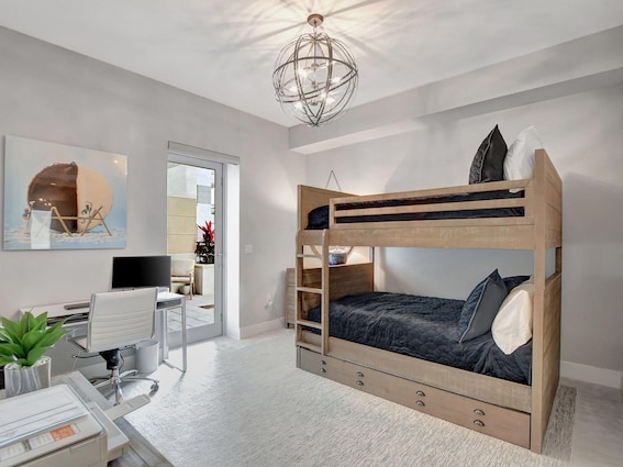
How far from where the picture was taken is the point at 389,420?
2.38 m

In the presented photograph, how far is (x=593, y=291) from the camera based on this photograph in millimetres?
2941

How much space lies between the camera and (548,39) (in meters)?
2.71

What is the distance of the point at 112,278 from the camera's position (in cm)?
313

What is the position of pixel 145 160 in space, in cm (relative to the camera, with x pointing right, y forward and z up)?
(-164, 341, 72)

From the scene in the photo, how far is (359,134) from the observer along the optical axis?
4.16 m

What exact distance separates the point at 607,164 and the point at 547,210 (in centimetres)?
130

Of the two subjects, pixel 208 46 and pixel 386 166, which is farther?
pixel 386 166

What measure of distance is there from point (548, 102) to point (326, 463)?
347 centimetres

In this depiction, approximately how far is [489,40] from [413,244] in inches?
67.8

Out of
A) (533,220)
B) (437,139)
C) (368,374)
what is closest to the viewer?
(533,220)

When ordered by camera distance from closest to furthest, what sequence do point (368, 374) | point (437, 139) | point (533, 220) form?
1. point (533, 220)
2. point (368, 374)
3. point (437, 139)

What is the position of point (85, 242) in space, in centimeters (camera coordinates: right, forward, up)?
(-197, 300, -8)

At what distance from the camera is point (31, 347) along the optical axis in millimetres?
1148

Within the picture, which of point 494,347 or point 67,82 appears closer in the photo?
point 494,347

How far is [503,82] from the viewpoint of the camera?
3051 millimetres

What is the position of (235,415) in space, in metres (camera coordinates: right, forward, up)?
(-0.53, 2.43, -1.28)

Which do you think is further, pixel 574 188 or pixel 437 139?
pixel 437 139

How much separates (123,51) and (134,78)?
411 millimetres

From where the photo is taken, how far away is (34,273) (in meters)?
2.75

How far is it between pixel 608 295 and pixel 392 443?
2244 mm

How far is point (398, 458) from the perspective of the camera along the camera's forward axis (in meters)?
1.97

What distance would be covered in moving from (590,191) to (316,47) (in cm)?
261
